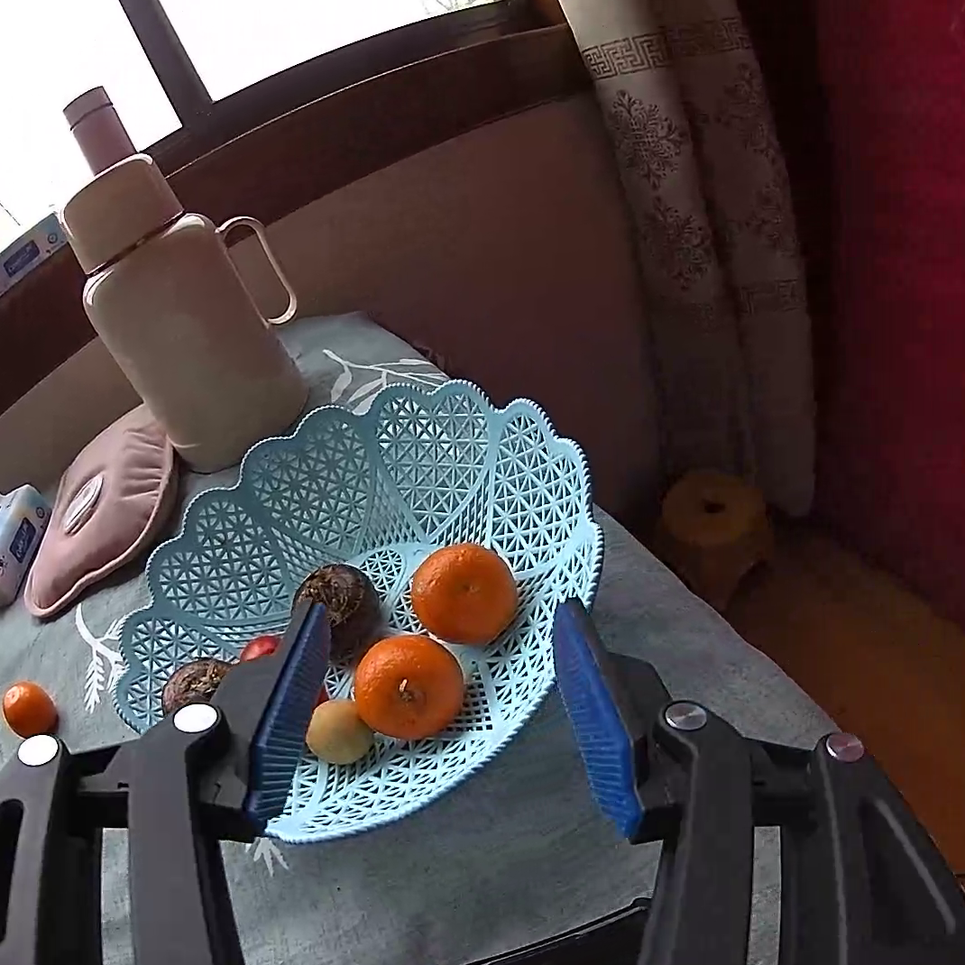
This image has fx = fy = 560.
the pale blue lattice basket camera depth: 281 millimetres
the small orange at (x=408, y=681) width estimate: 38 millimetres
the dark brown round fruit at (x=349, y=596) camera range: 232 millimetres
